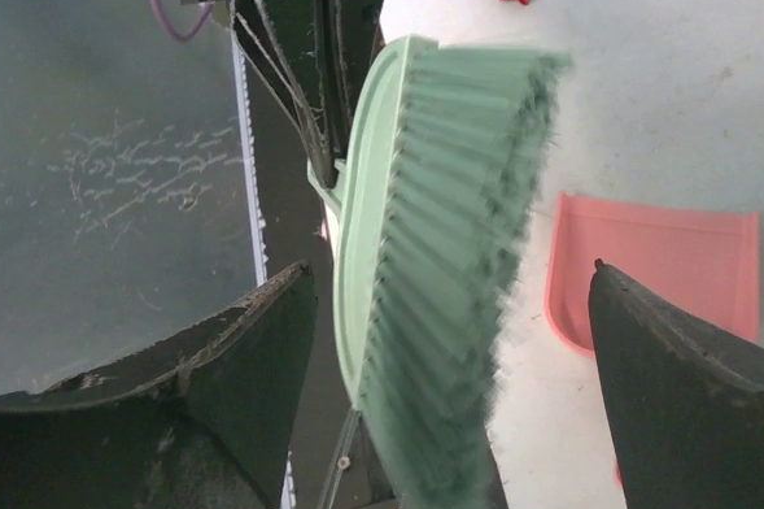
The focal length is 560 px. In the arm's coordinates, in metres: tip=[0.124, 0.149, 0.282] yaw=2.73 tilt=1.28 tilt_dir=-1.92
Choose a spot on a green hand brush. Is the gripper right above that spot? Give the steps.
Green hand brush: pixel (428, 199)
Spot straight below the gripper: (452, 275)
Offset right in the picture ≈ -0.004 m
Offset up in the picture ≈ 0.016 m
Picture right, in the arm's axes = (cos(yaw), sin(yaw)) = (cos(2.73), sin(2.73)) = (-0.916, 0.400)
Picture up, in the arm's axes = (-sin(yaw), cos(yaw)) = (-0.400, -0.916)
Move = offset right · picture right + offset up · picture up = -0.004 · (-0.916, 0.400) + 0.016 · (-0.400, -0.916) = (-0.003, -0.016) m
Goal = tip + move = (0.124, 0.149) + (-0.003, -0.016) = (0.121, 0.133) m
Length of the move = √((-0.003)² + (-0.016)²) = 0.016 m
Lined up (within 0.02 m)? 0.016 < 0.02, so yes
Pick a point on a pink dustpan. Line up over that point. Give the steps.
Pink dustpan: pixel (685, 249)
Spot straight below the gripper: (452, 275)
Offset right in the picture ≈ 0.114 m
Offset up in the picture ≈ 0.087 m
Picture right, in the arm's axes = (cos(yaw), sin(yaw)) = (cos(2.73), sin(2.73)) = (-0.916, 0.400)
Picture up, in the arm's axes = (-sin(yaw), cos(yaw)) = (-0.400, -0.916)
Move = offset right · picture right + offset up · picture up = 0.114 · (-0.916, 0.400) + 0.087 · (-0.400, -0.916) = (-0.139, -0.034) m
Goal = tip + move = (0.124, 0.149) + (-0.139, -0.034) = (-0.015, 0.115) m
Length of the move = √((-0.139)² + (-0.034)²) = 0.143 m
Lined up before the move (within 0.02 m)? 0.143 ≥ 0.02, so no
